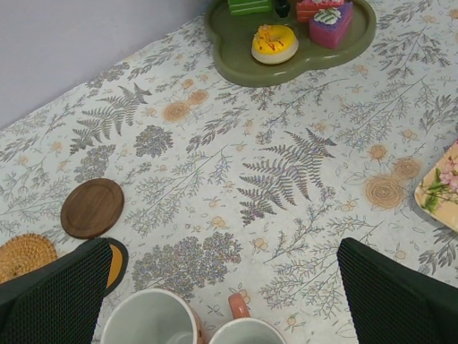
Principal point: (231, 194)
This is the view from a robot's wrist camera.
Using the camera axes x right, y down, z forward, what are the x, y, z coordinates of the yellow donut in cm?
(6.0, -21.9, 55.5)
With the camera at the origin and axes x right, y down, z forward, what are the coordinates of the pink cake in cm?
(14.1, -24.0, 54.2)
